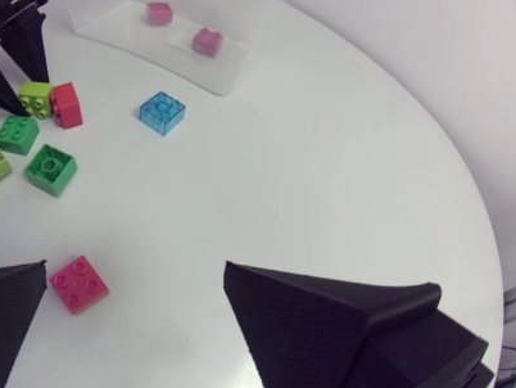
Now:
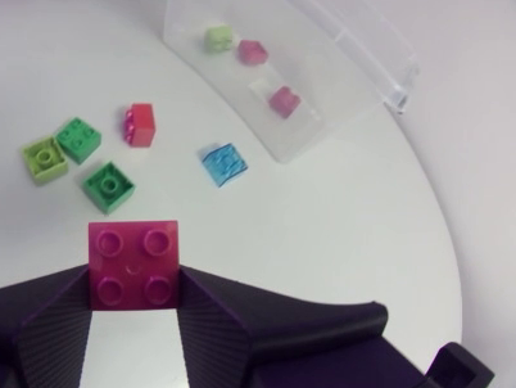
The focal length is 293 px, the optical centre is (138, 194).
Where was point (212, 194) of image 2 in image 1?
[158, 145]
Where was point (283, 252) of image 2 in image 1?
[253, 177]
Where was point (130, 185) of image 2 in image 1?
[68, 158]
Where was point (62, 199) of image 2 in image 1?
[12, 194]
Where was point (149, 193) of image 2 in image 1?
[93, 163]
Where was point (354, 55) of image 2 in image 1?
out of view
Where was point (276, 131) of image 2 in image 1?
[208, 71]
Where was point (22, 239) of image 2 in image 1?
out of view
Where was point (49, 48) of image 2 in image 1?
out of view
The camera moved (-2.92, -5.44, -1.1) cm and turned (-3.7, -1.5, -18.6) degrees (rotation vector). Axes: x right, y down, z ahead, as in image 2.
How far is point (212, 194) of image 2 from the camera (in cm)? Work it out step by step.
Match in image 1: (158, 145)
Lens distortion: small
Corrected for the turn = (158, 145) rotated by (3.7, 1.5, 18.6) degrees = (184, 136)
Disparity in y = 136 - 194 = -58 px
Pixels from centre = 136 - 194 = -58 px
Depth = (focal length * move down - pixels from centre * move ahead) / disparity = (293 * (-5.44) - (-58) * (-1.1)) / (-58) = (-1593.92 - 63.8) / (-58) = -1657.72 / (-58) = 28.6 cm
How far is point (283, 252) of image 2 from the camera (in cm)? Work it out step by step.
Match in image 1: (253, 177)
Lens distortion: too large to triangulate
Depth ~ 26.6 cm
